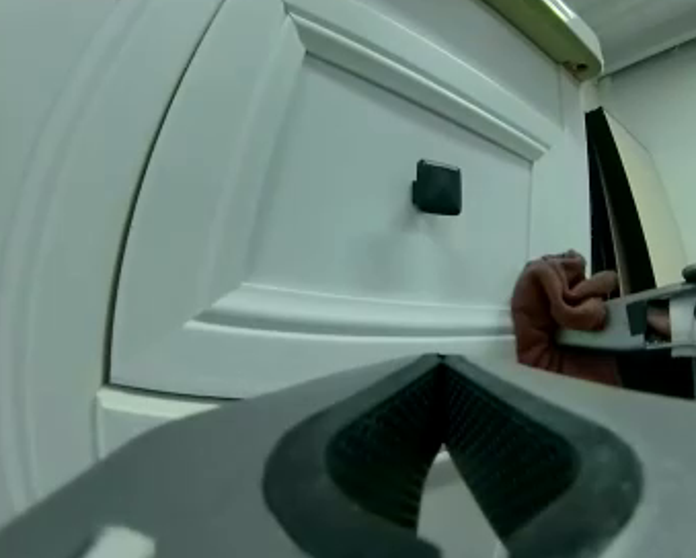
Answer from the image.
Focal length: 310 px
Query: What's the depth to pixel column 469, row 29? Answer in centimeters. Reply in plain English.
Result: The depth of pixel column 469, row 29 is 17.7 centimeters.
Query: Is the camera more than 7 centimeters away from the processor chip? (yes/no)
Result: I can't see the processor chip here.
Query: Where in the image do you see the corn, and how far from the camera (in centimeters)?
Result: I can't spot any corn.
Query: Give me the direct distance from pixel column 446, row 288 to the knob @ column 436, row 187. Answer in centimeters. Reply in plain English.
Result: Taking depth into account, pixel column 446, row 288 and the knob @ column 436, row 187 are 6.4 centimeters apart.
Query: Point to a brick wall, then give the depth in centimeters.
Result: This photo doesn't show any brick wall.
